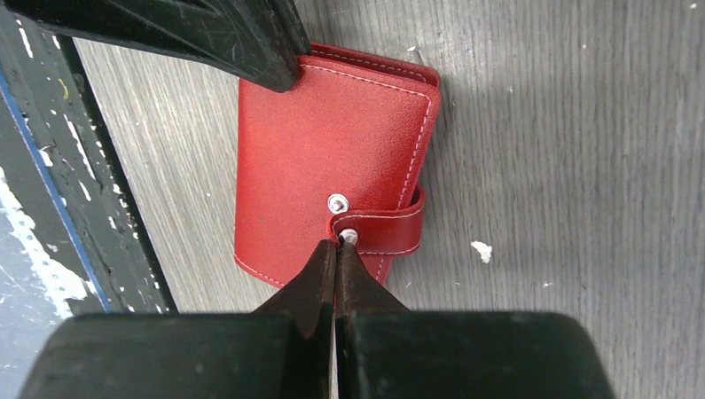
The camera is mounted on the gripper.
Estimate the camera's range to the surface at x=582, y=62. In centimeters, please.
~12.1 centimetres.
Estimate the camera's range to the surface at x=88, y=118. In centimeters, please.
~21.0 centimetres.
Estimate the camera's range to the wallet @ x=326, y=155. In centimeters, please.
~13.9 centimetres.
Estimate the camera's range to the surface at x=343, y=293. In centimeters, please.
~9.2 centimetres.
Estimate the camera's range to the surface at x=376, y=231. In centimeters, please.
~14.2 centimetres.
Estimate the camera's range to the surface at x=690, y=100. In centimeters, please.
~11.5 centimetres.
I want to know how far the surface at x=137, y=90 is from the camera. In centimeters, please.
~19.0 centimetres.
